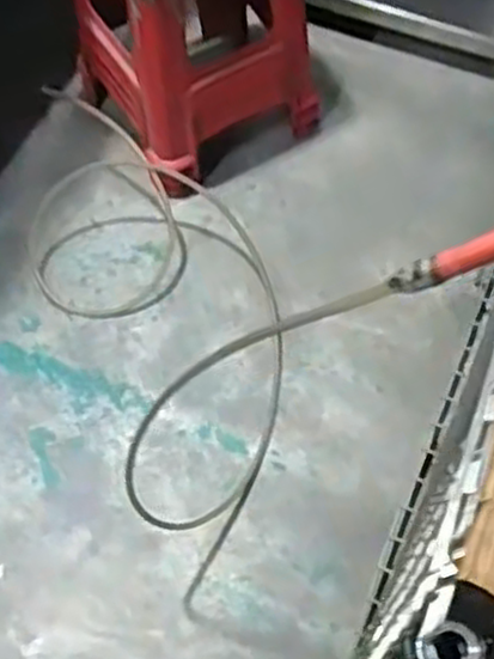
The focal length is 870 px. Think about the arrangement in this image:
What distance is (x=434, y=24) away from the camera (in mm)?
1841

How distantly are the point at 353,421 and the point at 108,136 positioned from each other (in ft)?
2.37

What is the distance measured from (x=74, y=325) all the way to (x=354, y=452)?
55.4cm

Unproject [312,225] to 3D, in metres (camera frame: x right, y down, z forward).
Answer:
(0.131, -0.200, 1.748)

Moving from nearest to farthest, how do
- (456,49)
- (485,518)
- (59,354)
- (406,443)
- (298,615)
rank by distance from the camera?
(485,518) → (298,615) → (406,443) → (59,354) → (456,49)

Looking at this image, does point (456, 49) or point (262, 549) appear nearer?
point (262, 549)

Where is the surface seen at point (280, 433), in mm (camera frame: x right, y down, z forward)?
(57, 179, 1464)

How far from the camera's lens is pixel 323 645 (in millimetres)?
1264

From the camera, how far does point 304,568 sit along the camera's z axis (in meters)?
1.34

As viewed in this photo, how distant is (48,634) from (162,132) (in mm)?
888

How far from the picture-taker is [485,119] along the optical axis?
1744mm

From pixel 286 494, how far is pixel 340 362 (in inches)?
12.25

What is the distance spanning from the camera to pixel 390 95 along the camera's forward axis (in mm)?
1815

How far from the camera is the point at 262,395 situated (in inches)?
59.77

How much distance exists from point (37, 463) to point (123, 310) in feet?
1.07

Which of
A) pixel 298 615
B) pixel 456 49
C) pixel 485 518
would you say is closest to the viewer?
pixel 485 518

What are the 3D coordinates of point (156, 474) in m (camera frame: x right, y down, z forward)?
(-0.152, 0.244, 1.440)

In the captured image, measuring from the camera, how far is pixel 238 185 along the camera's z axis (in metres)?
1.74

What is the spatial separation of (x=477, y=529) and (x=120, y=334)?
2.448 ft

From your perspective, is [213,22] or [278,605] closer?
[278,605]

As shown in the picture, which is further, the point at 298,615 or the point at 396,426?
the point at 396,426

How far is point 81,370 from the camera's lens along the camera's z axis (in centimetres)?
152.3

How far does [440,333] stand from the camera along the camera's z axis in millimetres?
1590
